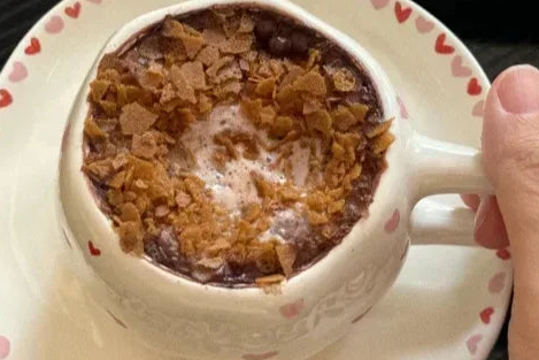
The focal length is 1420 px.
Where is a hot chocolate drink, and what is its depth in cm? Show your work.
Location: (232, 145)
Endpoints: (85, 133), (384, 154)
Size in pixels = √((384 - 85)² + (154 - 133)²) = 300 px
True size ≈ 7.4 cm
Depth = focal length · true size / size in pixels = 1420 · 7.4 / 300 = 35.0 cm
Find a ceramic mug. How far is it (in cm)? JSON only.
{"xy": [307, 290], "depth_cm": 33.1}
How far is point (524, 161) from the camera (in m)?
0.34
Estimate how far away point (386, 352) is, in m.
0.37
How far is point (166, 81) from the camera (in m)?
0.35
